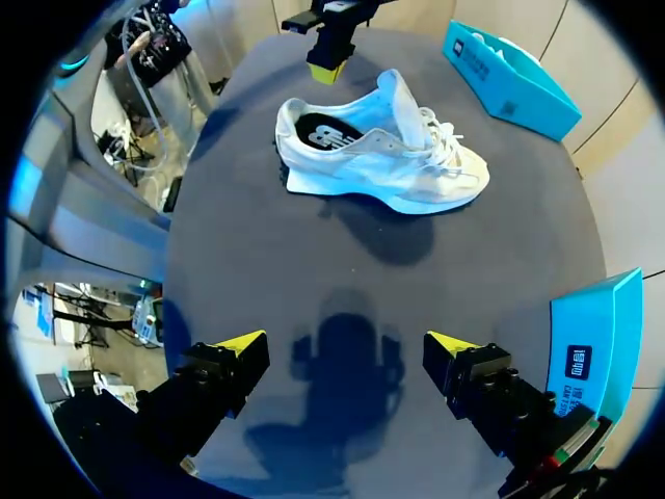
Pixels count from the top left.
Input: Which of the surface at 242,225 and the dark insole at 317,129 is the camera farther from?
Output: The surface at 242,225
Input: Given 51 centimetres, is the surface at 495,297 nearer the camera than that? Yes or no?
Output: Yes
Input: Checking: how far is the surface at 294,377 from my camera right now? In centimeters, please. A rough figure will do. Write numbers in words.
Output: Twenty-four centimetres
